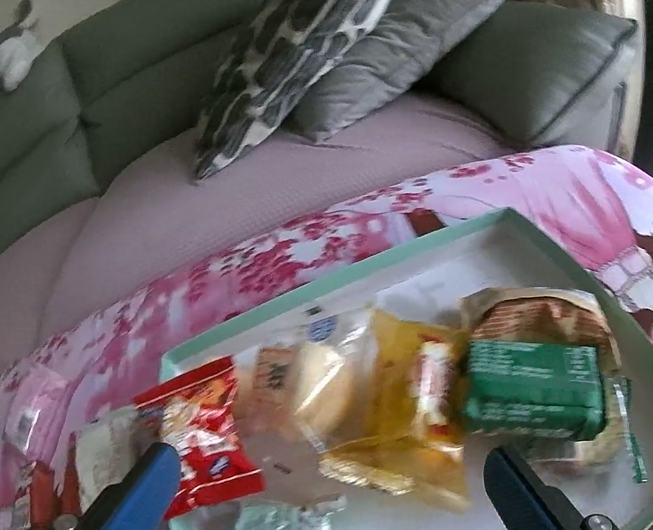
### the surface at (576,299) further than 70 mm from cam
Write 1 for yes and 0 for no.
1

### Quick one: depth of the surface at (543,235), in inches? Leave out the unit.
9.3

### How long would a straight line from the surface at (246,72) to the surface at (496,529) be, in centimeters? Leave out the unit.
51.5

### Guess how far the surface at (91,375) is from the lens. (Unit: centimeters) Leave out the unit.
29.0

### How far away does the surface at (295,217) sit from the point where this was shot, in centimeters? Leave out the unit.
38.0

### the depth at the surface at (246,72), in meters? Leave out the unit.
0.423

